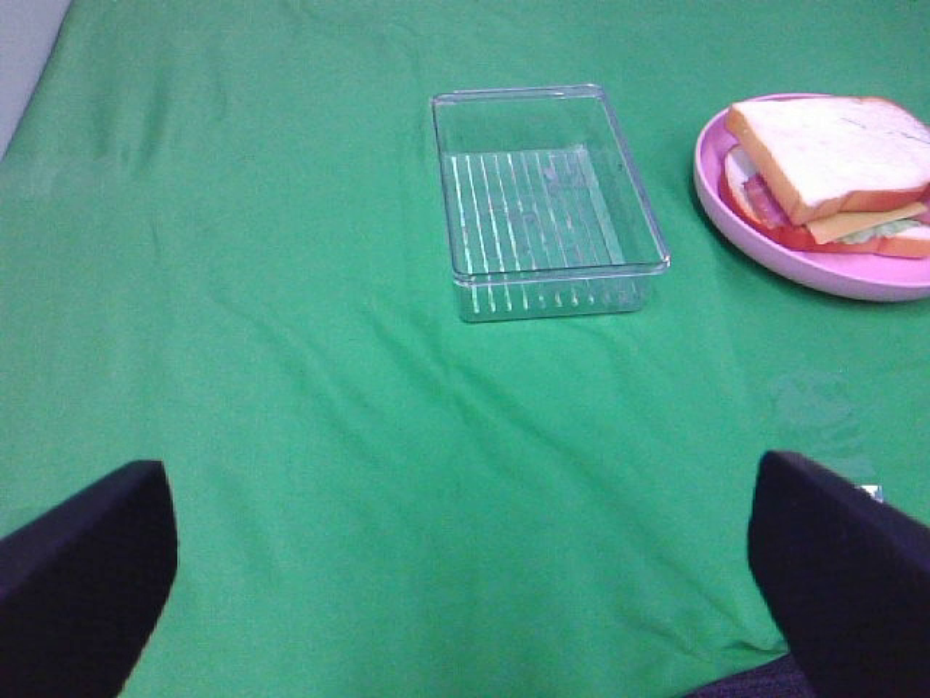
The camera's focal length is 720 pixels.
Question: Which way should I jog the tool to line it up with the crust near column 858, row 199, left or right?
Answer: Right, that's it.

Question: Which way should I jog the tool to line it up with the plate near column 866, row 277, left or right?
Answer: Right, that's it.

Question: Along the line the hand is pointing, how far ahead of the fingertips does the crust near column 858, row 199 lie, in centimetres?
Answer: Approx. 36.4 cm.

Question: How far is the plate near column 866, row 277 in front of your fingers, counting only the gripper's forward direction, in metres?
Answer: Roughly 0.329 m ahead of the tips.

